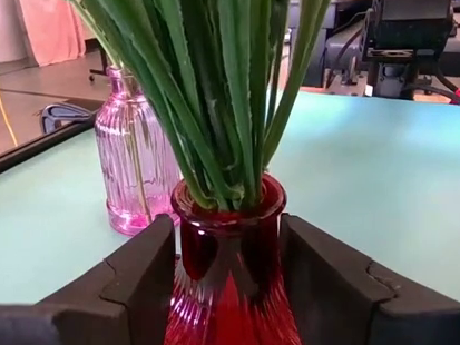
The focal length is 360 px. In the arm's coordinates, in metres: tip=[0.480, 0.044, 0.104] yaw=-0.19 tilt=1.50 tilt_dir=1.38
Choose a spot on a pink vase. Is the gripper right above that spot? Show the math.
Pink vase: at (131, 164)
Spot straight below the gripper: below the image
Gap right in the image ≈ -0.056 m
Gap up in the image ≈ 0.144 m
Image right, in the arm's axes = (cos(yaw), sin(yaw)) = (cos(-0.19), sin(-0.19)) = (0.982, -0.189)
Image up, in the arm's axes = (-sin(yaw), cos(yaw)) = (0.189, 0.982)
Move = gap right × image right + gap up × image up = -0.056 × (0.982, -0.189) + 0.144 × (0.189, 0.982) = (-0.028, 0.152) m
New position = tip + move = (0.480, 0.044) + (-0.028, 0.152) = (0.452, 0.196) m
Length of the move = √((-0.028)² + 0.152²) = 0.155 m
Lined up (within 0.02 m)? 0.155 ≥ 0.02, so no
